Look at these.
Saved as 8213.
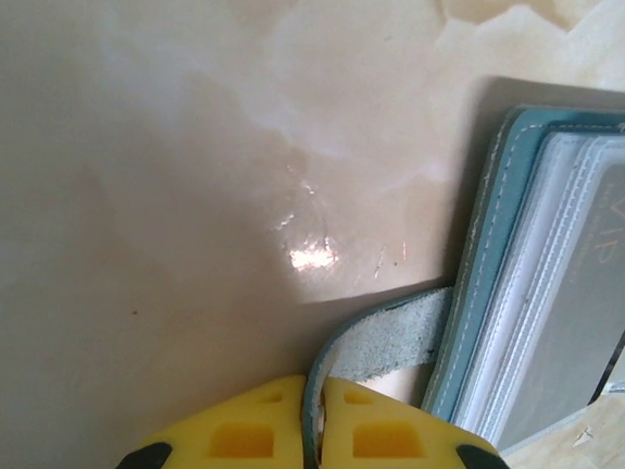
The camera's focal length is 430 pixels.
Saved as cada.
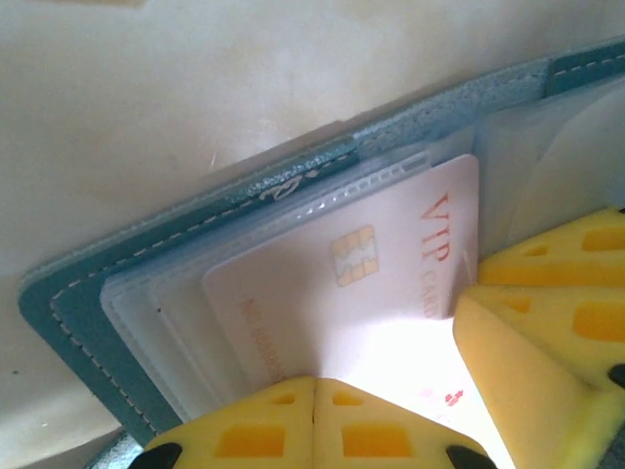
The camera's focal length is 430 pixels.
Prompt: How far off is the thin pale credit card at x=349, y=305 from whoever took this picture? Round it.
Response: 0.08 m

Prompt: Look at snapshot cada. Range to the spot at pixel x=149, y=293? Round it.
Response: 0.07 m

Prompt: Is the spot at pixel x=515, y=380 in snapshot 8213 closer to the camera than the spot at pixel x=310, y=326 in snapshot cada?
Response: no

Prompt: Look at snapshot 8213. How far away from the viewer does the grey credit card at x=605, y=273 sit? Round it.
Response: 0.11 m

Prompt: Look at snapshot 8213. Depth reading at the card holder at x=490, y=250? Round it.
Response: 0.09 m

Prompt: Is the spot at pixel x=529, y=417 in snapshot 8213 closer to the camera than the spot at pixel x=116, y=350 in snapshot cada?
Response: no

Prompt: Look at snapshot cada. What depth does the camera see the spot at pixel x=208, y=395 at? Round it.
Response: 0.08 m

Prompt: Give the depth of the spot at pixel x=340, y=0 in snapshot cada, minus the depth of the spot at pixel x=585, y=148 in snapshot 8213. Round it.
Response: -0.02 m

